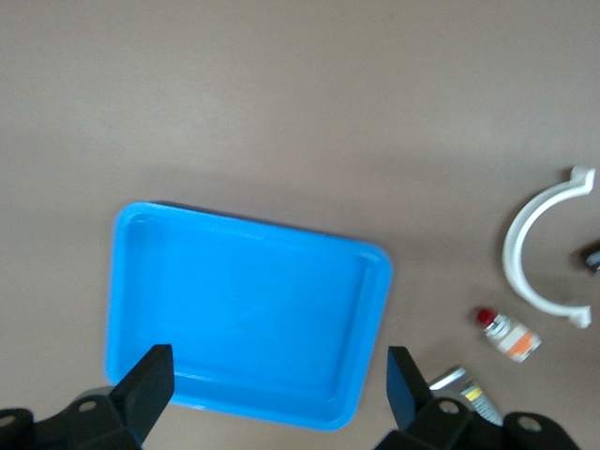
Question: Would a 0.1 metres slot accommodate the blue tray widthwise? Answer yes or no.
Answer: No.

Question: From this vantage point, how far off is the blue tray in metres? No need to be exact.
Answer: 0.44 metres.

